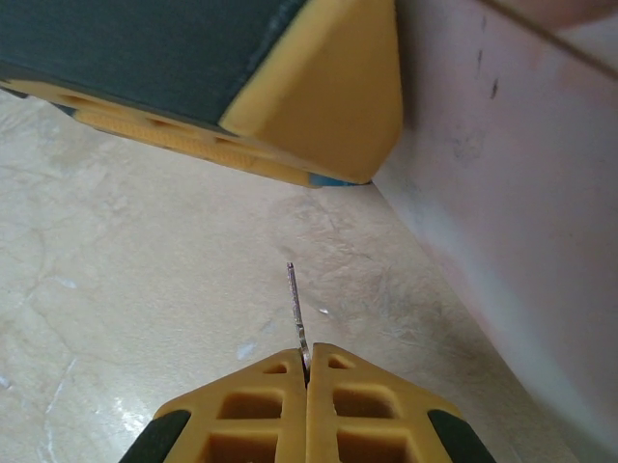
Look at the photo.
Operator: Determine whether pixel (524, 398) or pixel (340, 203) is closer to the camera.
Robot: Pixel (524, 398).
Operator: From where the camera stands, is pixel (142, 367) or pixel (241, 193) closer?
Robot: Pixel (142, 367).
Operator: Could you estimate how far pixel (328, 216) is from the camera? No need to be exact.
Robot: 7 inches.
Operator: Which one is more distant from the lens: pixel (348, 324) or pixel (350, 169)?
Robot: Pixel (348, 324).
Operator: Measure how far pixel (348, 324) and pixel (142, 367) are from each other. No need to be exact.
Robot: 3 inches.
